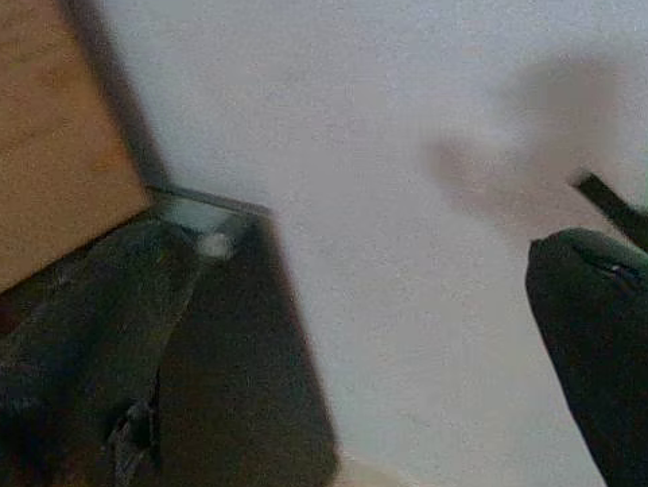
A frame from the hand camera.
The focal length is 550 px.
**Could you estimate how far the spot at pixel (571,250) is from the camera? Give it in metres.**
0.087 meters

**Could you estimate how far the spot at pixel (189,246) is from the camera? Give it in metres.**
0.099 meters

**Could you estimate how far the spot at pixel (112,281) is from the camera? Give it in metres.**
0.074 meters

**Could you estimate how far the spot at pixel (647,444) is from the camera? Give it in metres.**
0.071 meters

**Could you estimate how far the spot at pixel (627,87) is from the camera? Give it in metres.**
0.317 meters

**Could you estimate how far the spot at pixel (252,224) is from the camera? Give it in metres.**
0.562 meters

